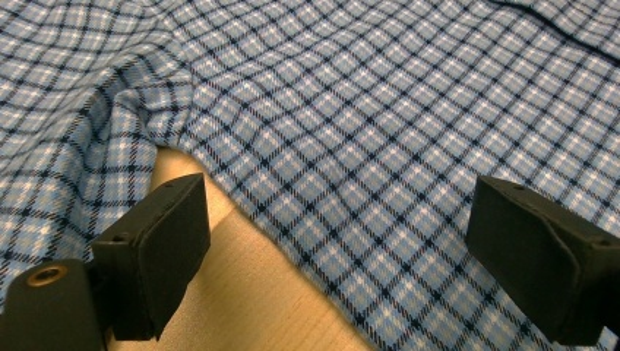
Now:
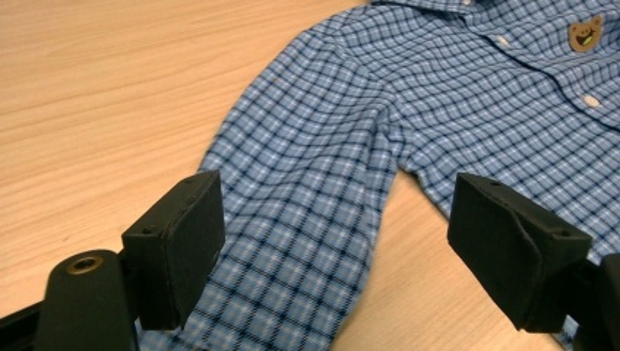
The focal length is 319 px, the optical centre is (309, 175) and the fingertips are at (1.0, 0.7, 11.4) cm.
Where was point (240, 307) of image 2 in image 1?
out of view
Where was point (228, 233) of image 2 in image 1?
out of view
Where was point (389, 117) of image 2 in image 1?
[156, 72]
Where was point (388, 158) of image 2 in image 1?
[130, 147]
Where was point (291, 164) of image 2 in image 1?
out of view
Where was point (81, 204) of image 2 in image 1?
out of view
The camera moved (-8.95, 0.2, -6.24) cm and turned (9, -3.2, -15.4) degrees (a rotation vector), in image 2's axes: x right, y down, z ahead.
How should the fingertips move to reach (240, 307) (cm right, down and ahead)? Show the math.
Same point in image 1: out of view, so can't triangulate
Depth ≈ 11.9 cm
Right of the camera = (x - centre x) · depth / focal length = (240 - 309) · 11.9 / 319 = -2.6 cm
Down from the camera = (y - centre y) · depth / focal length = (307 - 175) · 11.9 / 319 = 4.9 cm
From the fingertips = (right, down, depth) - fingertips = (-2.6, 4.9, 11.9) - (1.0, 0.7, 11.4) = (-3.6, 4.2, 0.5) cm
Would closing now pinch that exact spot? no
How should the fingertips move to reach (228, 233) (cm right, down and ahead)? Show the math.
Same point in image 1: out of view, so can't triangulate
Depth ≈ 13.8 cm
Right of the camera = (x - centre x) · depth / focal length = (228 - 309) · 13.8 / 319 = -3.5 cm
Down from the camera = (y - centre y) · depth / focal length = (233 - 175) · 13.8 / 319 = 2.5 cm
From the fingertips = (right, down, depth) - fingertips = (-3.5, 2.5, 13.8) - (1.0, 0.7, 11.4) = (-4.5, 1.8, 2.4) cm
Would closing now pinch that exact spot? no
